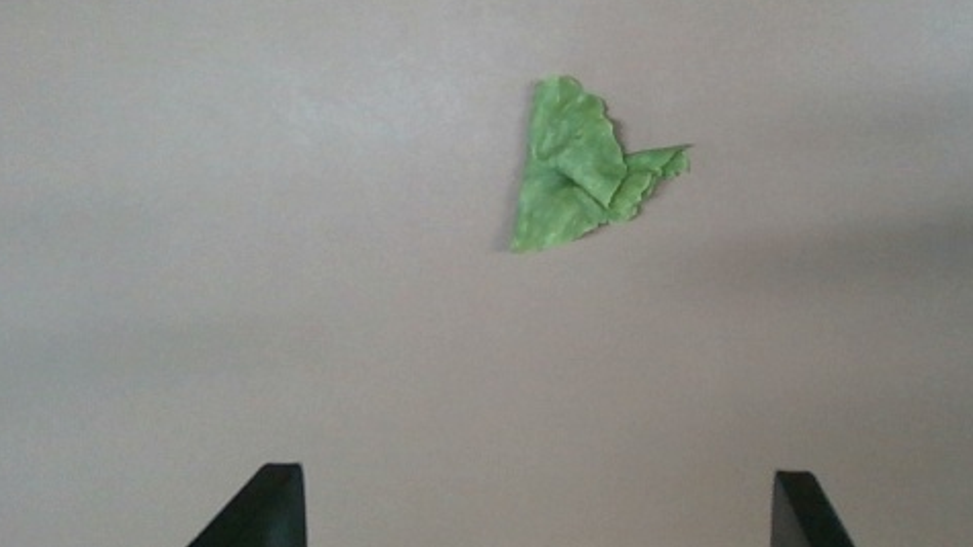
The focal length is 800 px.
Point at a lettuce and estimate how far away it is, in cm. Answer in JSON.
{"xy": [588, 171], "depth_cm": 49.0}
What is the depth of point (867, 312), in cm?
50.4
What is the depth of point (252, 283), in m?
0.53
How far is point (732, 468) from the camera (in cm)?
52.1
